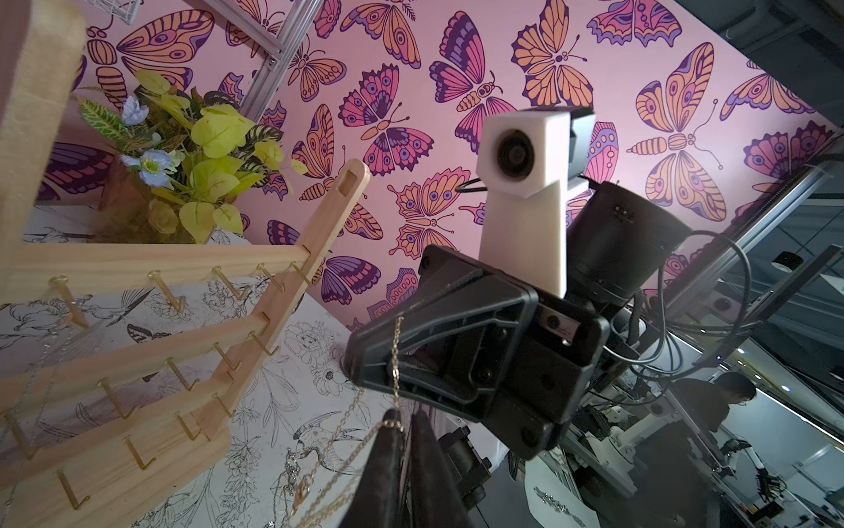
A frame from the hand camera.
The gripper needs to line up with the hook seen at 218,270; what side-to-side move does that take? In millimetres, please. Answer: 138 millimetres left
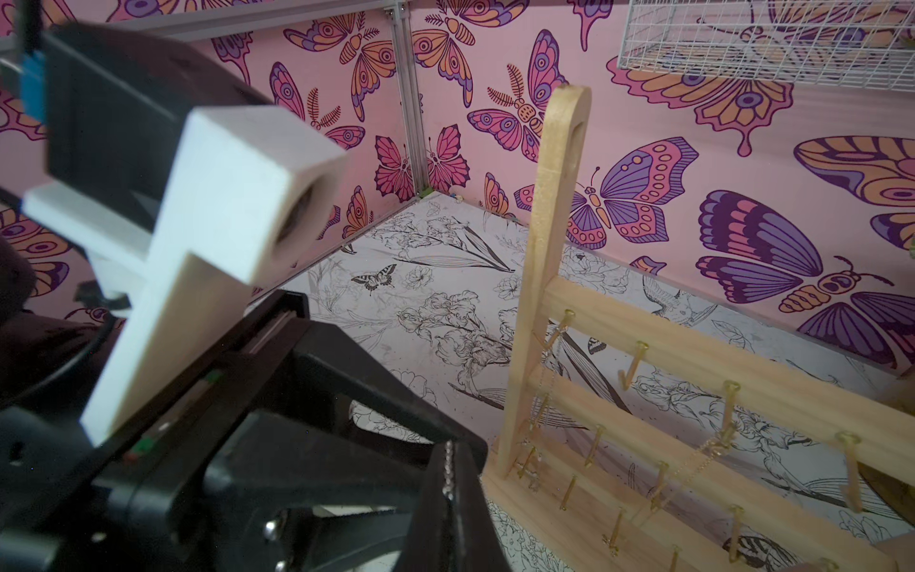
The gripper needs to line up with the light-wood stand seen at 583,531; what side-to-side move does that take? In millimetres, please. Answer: 131 millimetres right
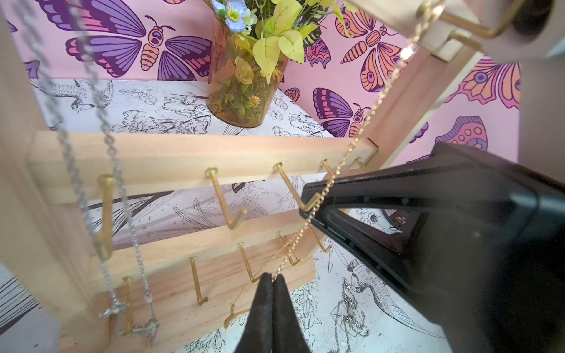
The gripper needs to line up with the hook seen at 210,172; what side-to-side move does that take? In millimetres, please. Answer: 32 millimetres left
